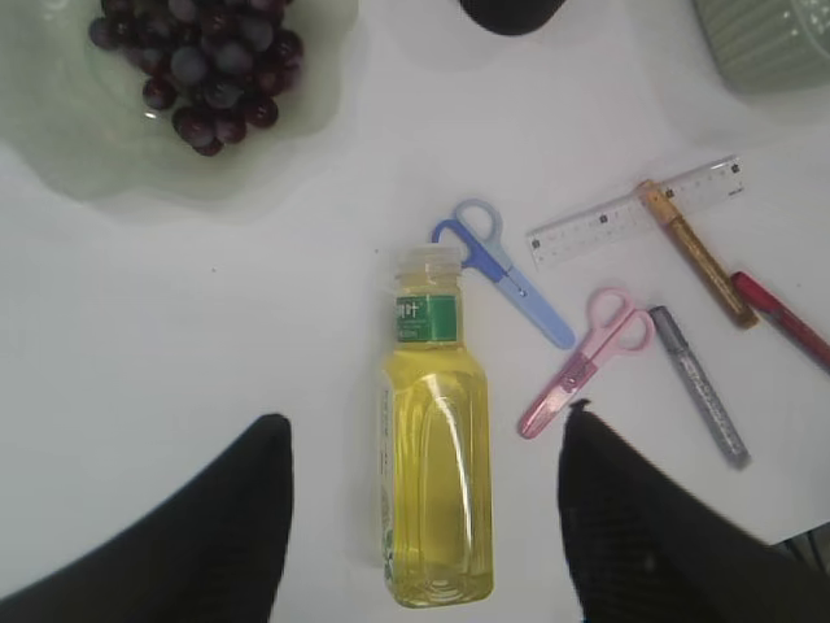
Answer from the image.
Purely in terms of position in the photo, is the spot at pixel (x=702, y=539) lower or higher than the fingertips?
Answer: Lower.
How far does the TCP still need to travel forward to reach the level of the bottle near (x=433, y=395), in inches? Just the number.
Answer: 8.5
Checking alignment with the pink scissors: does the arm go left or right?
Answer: right
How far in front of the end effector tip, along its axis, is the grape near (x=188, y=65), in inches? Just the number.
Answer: 9.8
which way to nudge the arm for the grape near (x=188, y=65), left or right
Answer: left
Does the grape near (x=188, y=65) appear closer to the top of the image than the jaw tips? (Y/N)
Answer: Y.
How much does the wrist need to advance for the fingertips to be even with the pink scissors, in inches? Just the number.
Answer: 11.7
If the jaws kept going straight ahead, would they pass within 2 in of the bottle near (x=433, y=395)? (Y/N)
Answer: N.
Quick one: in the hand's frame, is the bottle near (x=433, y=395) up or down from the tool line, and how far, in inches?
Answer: 4.4 down
